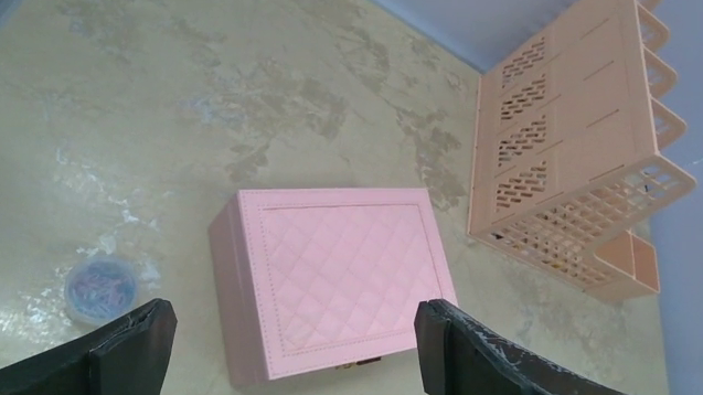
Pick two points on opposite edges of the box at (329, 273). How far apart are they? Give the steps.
Real size ≈ 17.2 cm
Endpoints: (310, 189), (350, 366)
Apparent size = √((350 - 310)² + (366 - 189)²) = 181 px
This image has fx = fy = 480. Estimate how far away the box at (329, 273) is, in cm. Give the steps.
Depth = focal length × real size / apparent size = 480 × 17.2 / 181 = 45.6 cm
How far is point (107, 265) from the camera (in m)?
0.43
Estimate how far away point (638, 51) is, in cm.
55.0
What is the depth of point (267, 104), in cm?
61.2
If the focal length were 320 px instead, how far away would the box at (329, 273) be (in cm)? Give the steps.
Depth = focal length × real size / apparent size = 320 × 17.2 / 181 = 30.4 cm
